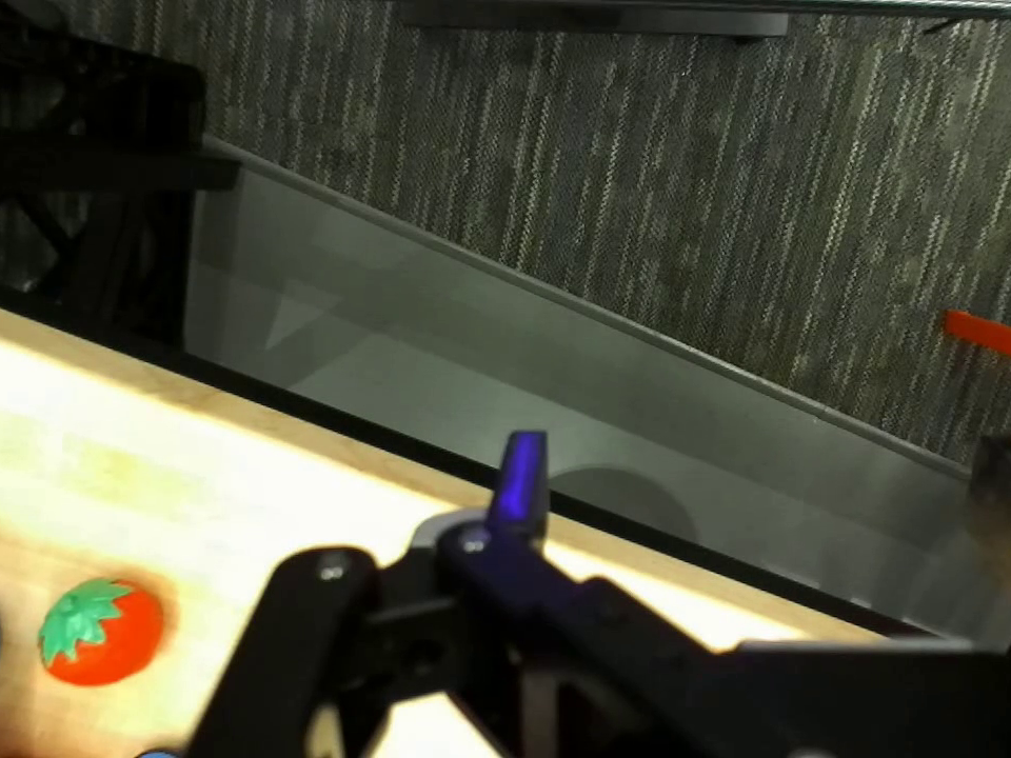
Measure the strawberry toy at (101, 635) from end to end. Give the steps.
Actual span ≈ 4.9 cm
Endpoints: (101, 578), (101, 685)
Span in pixels = 685 - 578 = 107 px
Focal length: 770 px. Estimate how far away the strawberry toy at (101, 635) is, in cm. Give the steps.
Distance from the camera = focal length × actual span / span in pixels = 770 × 4.9 / 107 = 35.3 cm
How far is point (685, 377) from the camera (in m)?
1.389
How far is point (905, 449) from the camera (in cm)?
143.5
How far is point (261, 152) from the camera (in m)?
1.283
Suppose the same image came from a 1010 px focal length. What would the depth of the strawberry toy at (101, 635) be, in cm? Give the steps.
Distance from the camera = focal length × actual span / span in pixels = 1010 × 4.9 / 107 = 46.3 cm
